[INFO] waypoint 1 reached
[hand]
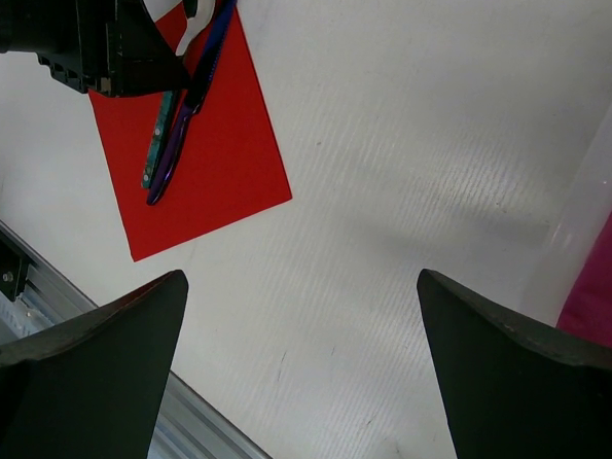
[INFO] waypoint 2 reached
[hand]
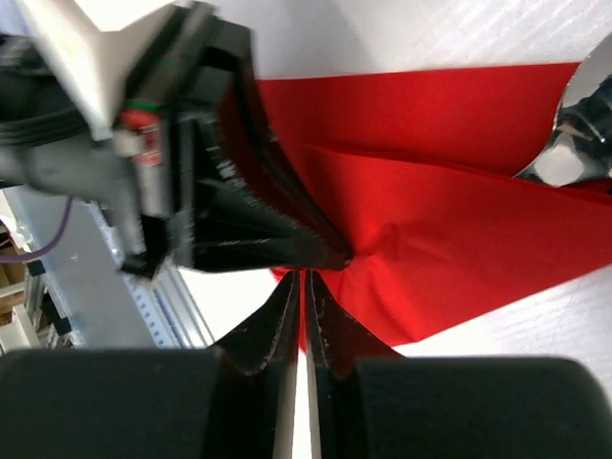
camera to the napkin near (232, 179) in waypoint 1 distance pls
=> 33.8 cm.
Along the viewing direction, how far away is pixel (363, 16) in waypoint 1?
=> 27.5 cm.
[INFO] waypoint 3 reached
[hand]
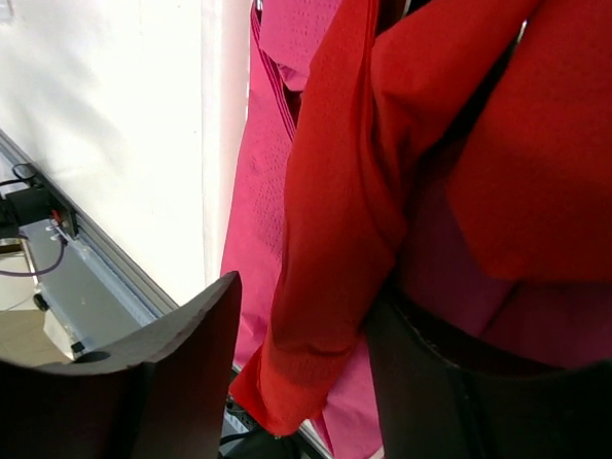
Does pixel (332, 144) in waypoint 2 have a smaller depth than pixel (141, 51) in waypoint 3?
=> Yep.
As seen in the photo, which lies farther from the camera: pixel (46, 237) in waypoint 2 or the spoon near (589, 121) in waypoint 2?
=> Pixel (46, 237) in waypoint 2.
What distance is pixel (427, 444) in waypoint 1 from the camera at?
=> 27.5 cm.
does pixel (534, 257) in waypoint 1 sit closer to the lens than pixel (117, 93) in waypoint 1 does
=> Yep.
